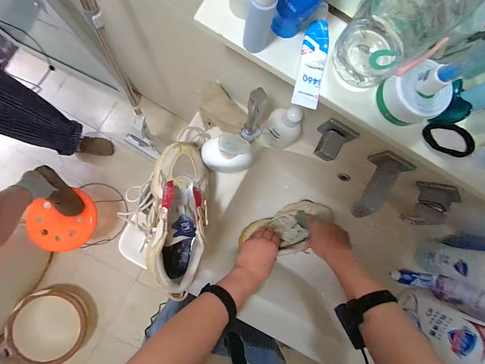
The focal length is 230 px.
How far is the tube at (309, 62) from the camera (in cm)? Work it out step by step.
Opposite edges: (324, 2), (304, 107)
True size ≈ 12.9 cm
Size in the image = √((324 - 304)² + (107 - 2)²) = 107 px
Distance from the camera = focal length · true size / size in the image = 230 · 12.9 / 107 = 27.7 cm
